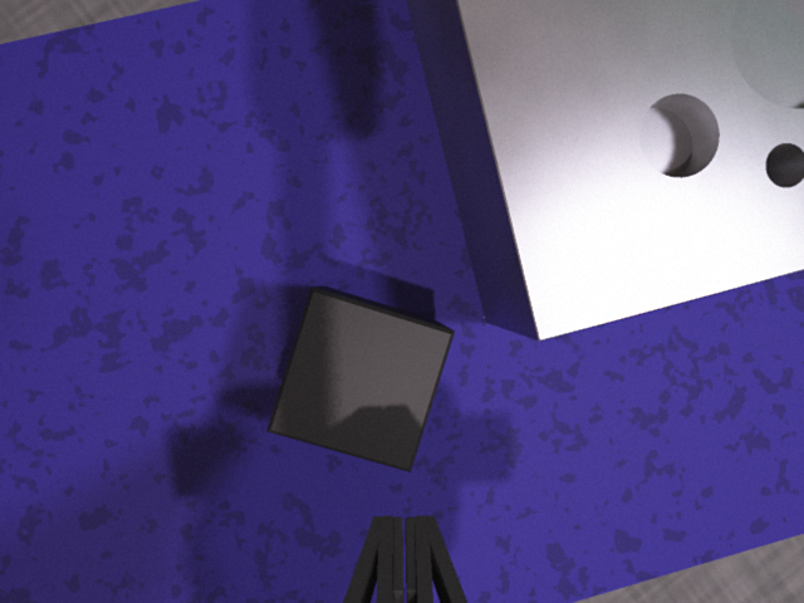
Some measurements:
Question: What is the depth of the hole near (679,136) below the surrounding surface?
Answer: 13 mm

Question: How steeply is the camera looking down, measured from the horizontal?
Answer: 86 deg

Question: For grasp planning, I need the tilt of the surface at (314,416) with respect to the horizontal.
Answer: 0 deg

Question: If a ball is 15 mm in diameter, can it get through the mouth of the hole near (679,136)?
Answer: yes

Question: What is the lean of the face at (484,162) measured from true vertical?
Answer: 0 deg

